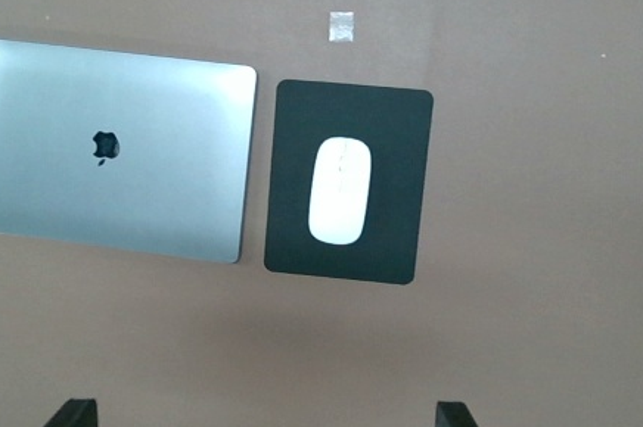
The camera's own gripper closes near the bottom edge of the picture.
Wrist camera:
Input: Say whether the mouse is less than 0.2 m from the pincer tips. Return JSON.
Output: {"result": false}
